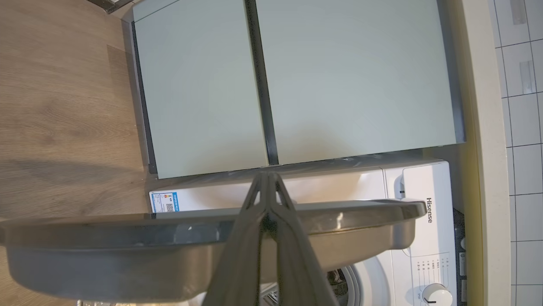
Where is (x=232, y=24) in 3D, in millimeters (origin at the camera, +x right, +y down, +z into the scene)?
(-107, -347, 559)

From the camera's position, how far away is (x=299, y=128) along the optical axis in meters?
0.505

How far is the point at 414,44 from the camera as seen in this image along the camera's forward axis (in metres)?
0.413

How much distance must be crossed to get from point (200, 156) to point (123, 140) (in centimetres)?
29.5

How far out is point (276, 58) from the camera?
0.519 meters

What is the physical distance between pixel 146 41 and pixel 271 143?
0.541 metres

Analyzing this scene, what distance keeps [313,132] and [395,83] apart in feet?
0.639

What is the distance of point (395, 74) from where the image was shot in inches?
16.93

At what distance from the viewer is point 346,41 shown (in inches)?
18.28

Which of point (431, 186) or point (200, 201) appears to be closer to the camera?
point (431, 186)

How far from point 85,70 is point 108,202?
0.401m

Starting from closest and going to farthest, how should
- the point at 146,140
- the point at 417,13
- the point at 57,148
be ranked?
the point at 417,13 → the point at 57,148 → the point at 146,140

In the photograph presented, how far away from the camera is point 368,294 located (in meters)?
0.480

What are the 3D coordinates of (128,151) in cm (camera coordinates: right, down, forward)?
(-47.1, -0.4, 68.7)

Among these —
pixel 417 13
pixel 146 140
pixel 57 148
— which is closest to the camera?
pixel 417 13

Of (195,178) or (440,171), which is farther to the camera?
(195,178)

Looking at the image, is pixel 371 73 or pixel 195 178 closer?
pixel 371 73

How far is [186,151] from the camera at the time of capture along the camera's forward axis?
622mm

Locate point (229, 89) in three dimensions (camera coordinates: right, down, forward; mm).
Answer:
(-113, -171, 565)

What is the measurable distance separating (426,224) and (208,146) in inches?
21.40

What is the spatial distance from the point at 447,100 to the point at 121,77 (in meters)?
0.926

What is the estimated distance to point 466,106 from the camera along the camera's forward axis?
0.370 meters

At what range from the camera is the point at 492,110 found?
1.108 ft
